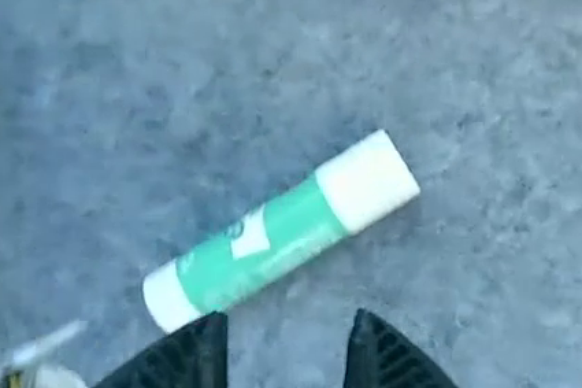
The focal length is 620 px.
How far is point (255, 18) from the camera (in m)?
0.181
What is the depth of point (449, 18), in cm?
17.0
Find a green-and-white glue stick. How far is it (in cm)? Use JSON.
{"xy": [366, 183], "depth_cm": 16.1}
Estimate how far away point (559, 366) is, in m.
0.171
